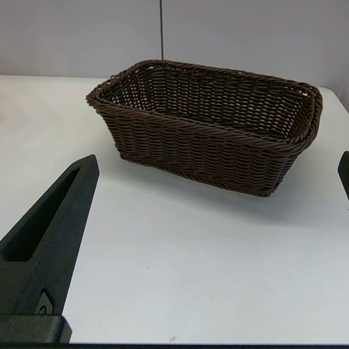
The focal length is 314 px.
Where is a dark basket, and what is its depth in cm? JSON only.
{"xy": [207, 112], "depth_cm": 51.6}
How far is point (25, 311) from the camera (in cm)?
6.6
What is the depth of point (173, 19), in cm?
61.5
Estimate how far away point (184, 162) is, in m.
0.397
